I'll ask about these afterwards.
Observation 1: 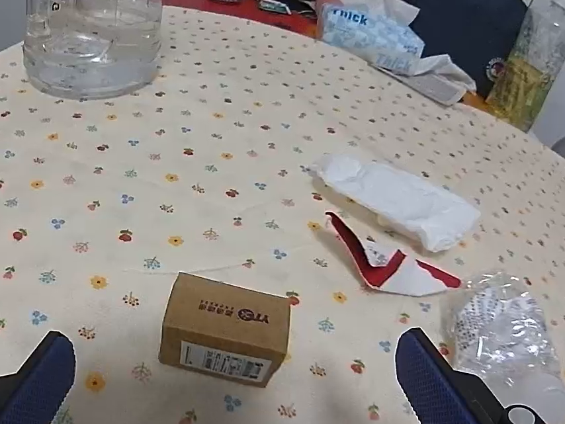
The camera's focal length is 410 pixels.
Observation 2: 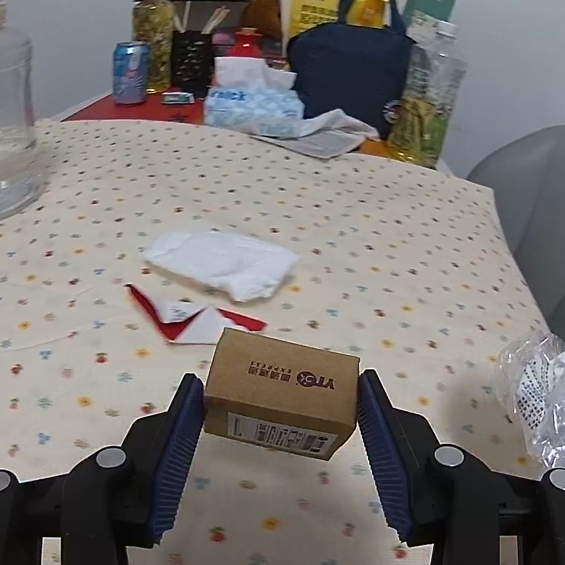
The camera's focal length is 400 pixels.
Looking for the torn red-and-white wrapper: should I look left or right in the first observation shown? Right.
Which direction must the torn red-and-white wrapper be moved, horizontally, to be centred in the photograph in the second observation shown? Right.
